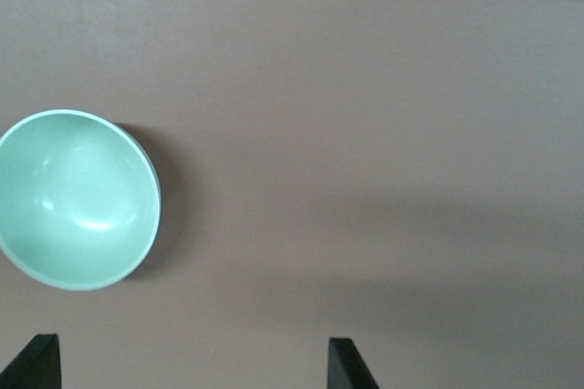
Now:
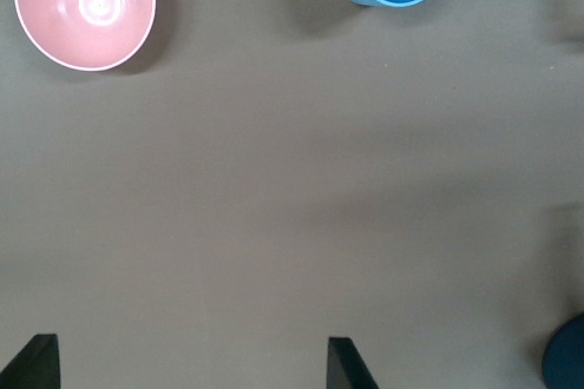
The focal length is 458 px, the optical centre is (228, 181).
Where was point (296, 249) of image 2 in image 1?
[468, 310]
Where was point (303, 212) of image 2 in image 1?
[495, 258]
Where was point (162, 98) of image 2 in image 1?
[333, 39]
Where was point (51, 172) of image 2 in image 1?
[143, 112]
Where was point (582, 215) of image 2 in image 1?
out of view
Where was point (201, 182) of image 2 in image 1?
[355, 176]
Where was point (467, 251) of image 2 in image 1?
out of view
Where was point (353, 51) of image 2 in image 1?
out of view
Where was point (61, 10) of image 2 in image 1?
out of view
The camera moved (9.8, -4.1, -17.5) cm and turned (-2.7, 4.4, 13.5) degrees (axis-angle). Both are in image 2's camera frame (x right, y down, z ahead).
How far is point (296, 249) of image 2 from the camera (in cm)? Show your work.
Match in image 1: (468, 310)
Lens distortion: small
With the camera's turn undone = (468, 310) rotated by (2.7, -4.4, -13.5) degrees = (443, 230)
Disparity in x = 443 - 296 = 147 px
Pixels from centre = 443 - 228 = 215 px
Depth = (focal length * move right - pixels from centre * move ahead) / disparity = (458 * 9.8 - 215 * (-17.5)) / 147 = (4488.4 - (-3762.5)) / 147 = 8250.9 / 147 = 56.1 cm
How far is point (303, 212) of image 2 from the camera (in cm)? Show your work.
Match in image 1: (495, 258)
Lens distortion: small
With the camera's turn undone = (495, 258) rotated by (2.7, -4.4, -13.5) degrees = (457, 176)
Disparity in x = 457 - 303 = 154 px
Pixels from centre = 457 - 228 = 229 px
Depth = (focal length * move right - pixels from centre * move ahead) / disparity = (458 * 9.8 - 229 * (-17.5)) / 154 = (4488.4 - (-4007.5)) / 154 = 8495.9 / 154 = 55.2 cm
